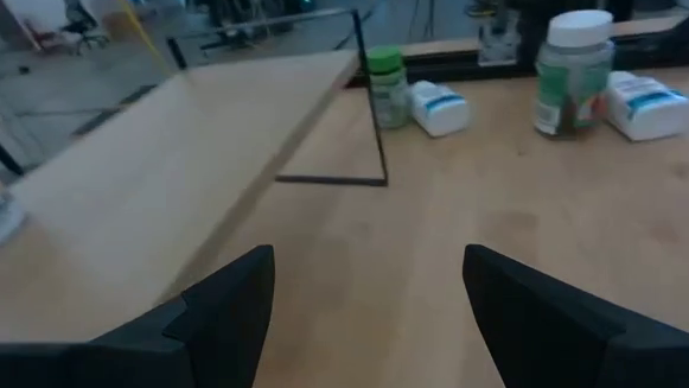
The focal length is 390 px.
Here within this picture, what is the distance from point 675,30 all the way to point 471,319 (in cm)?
46.3

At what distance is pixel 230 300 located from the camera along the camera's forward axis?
7.4cm

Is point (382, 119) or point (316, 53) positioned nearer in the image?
point (316, 53)

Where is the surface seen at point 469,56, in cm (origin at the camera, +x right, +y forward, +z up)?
(18.9, 58.9, 20.9)

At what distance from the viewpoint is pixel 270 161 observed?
0.219m

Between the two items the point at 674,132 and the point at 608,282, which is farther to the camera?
the point at 674,132

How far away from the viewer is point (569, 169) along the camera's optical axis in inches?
14.77

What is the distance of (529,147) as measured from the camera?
416 mm

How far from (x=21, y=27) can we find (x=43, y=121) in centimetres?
180.4

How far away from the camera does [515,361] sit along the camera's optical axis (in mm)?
82

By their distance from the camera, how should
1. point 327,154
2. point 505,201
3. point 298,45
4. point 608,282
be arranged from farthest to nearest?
point 298,45 → point 327,154 → point 505,201 → point 608,282

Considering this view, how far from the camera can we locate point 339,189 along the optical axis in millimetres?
428

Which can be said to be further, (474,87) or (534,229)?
(474,87)

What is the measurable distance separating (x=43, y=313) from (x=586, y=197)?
15.38 inches

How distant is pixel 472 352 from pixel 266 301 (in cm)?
20.5

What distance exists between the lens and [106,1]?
15.227 ft

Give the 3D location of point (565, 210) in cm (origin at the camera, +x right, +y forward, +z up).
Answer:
(19.1, 33.6, -1.4)

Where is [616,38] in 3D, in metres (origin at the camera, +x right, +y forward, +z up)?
(0.374, 0.535, 0.214)

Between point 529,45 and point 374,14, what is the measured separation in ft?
11.759

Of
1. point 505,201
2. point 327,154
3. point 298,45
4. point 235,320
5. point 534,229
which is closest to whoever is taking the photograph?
point 235,320

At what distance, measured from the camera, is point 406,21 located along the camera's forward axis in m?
3.351

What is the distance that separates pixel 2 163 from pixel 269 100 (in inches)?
122.76

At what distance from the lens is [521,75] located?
0.543 m
